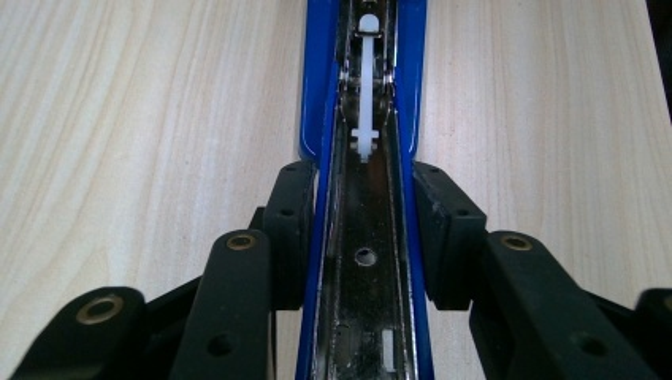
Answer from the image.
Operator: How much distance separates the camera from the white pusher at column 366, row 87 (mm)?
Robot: Somewhere near 106 mm.
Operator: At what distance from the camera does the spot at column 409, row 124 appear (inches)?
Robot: 5.6 in or so.
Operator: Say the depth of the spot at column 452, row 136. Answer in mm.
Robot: Its depth is about 152 mm.
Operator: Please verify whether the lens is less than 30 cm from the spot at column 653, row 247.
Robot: Yep.
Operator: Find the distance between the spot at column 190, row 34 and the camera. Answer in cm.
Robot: The camera is 16.7 cm from the spot at column 190, row 34.
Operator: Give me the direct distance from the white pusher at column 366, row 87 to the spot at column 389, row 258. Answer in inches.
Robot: They're about 2.1 in apart.
